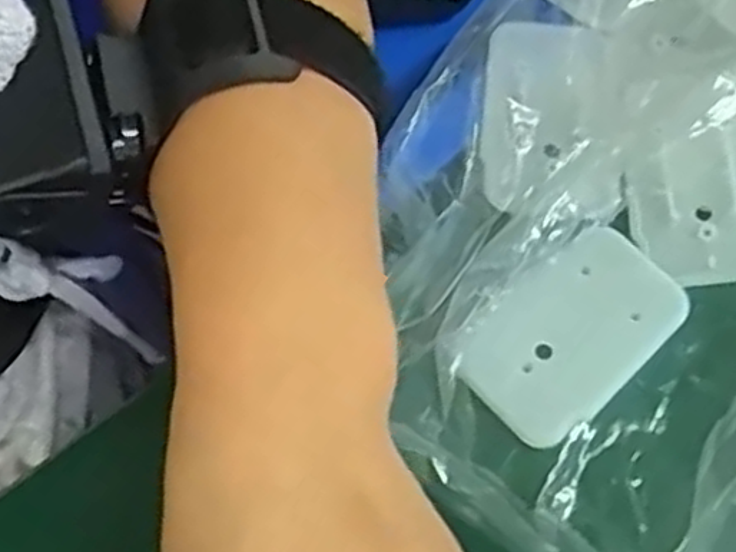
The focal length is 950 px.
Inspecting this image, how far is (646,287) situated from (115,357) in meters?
0.192

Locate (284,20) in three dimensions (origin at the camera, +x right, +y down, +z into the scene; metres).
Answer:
(-0.021, -0.064, 0.240)

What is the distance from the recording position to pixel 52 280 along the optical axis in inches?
10.88

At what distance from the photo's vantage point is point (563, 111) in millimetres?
295

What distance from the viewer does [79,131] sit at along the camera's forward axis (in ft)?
0.772

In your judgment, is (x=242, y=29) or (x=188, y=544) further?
(x=242, y=29)

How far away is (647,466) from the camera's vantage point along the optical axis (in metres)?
0.262

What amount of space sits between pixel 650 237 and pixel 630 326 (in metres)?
0.030

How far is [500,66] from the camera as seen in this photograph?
312 mm

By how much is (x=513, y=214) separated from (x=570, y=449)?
0.242 ft

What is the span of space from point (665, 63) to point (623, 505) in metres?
0.144

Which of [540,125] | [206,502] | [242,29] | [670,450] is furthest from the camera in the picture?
[540,125]

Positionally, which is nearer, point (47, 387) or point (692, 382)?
point (692, 382)

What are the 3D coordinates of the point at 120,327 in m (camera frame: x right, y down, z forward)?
(-0.079, 0.017, 0.315)

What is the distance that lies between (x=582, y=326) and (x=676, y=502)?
0.057 m

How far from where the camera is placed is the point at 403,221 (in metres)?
0.277

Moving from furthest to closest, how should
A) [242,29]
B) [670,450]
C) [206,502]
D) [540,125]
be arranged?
[540,125] → [670,450] → [242,29] → [206,502]

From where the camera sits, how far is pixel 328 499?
0.199m

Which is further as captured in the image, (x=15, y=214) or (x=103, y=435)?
(x=103, y=435)

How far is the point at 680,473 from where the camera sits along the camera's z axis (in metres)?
0.258

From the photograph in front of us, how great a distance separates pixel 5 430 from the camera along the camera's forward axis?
0.297m

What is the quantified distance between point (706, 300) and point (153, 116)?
168 millimetres

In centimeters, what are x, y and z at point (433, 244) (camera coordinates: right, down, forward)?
(1.9, -0.9, 27.7)
